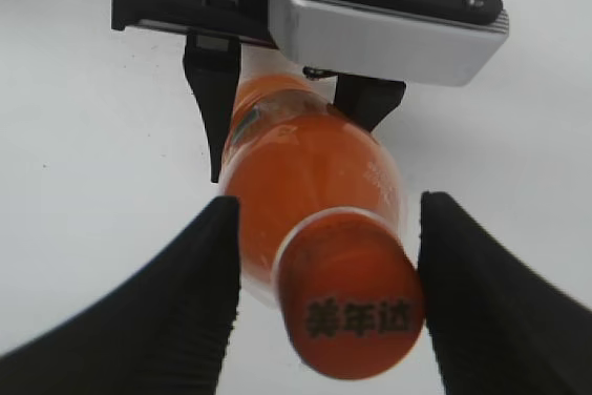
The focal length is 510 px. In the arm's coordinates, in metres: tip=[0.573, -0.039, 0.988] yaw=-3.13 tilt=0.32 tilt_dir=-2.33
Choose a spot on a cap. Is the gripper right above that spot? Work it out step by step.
Cap: pixel (349, 309)
Where the gripper would land: (333, 234)
Gap right in the picture ~ -0.002 m
Gap up in the picture ~ -0.008 m
Picture right, in the arm's axes = (cos(yaw), sin(yaw)) = (cos(-3.13), sin(-3.13)) = (-1.000, -0.012)
Picture up, in the arm's axes = (-sin(yaw), cos(yaw)) = (0.012, -1.000)
Move = gap right * picture right + gap up * picture up = -0.002 * (-1.000, -0.012) + (-0.008) * (0.012, -1.000) = (0.002, 0.008) m
Goal = tip + move = (0.573, -0.039) + (0.002, 0.008) = (0.575, -0.031) m
Distance to move = sqrt(0.002**2 + 0.008**2) = 0.008 m
Lined up (within 0.02 m)? 0.008 < 0.02, so yes
